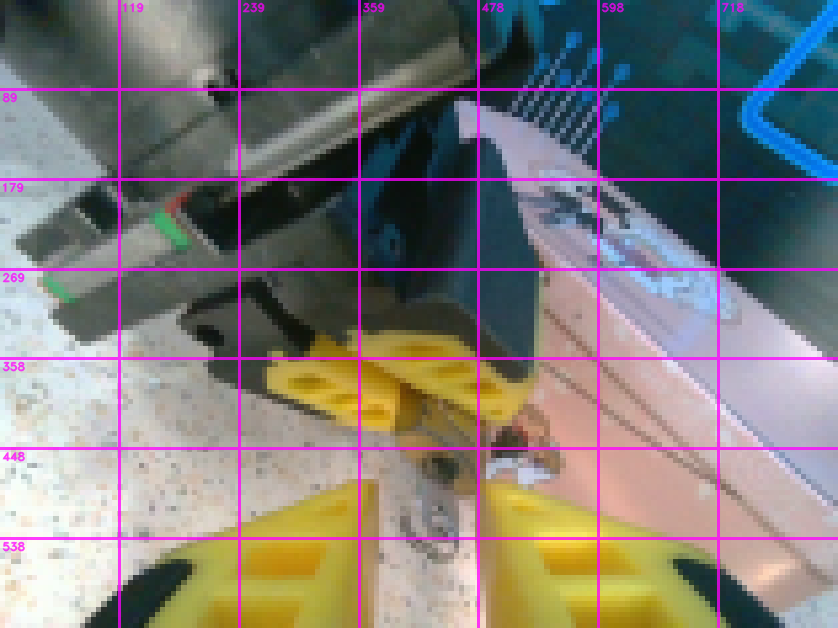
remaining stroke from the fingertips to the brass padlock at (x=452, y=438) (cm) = 2.6
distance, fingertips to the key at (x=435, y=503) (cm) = 3.4
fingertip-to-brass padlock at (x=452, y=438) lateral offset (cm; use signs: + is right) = 0.6
